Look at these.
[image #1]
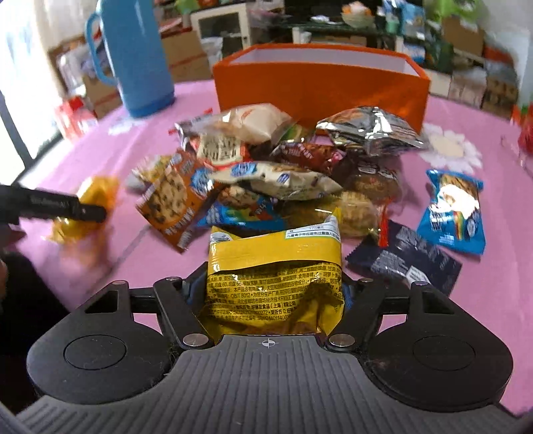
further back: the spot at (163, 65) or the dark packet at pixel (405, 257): The spot at (163, 65).
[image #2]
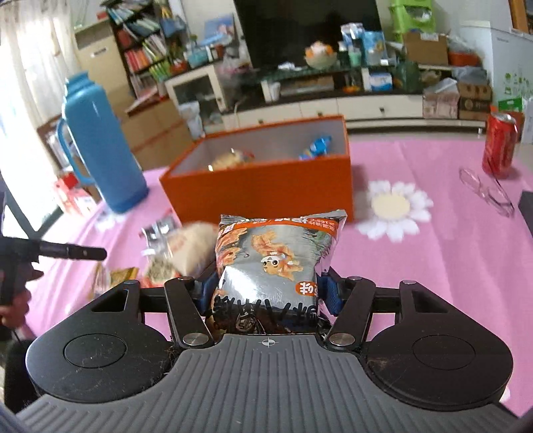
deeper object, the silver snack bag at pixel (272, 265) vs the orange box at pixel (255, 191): The orange box.
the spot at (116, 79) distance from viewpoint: 1850 millimeters.
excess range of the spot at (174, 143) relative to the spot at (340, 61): 231 millimeters.
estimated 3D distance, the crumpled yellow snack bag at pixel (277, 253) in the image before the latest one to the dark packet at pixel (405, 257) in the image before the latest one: 116 millimeters.
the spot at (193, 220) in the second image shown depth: 395 millimeters.
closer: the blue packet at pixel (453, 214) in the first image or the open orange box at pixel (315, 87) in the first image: The blue packet.
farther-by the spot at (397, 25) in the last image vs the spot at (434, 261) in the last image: 1001 millimeters.
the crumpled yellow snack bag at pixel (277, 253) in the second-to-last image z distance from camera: 109 millimeters.
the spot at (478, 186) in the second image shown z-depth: 309 millimeters.
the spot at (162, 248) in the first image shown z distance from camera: 217 millimeters.
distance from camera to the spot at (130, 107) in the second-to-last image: 452 millimeters.
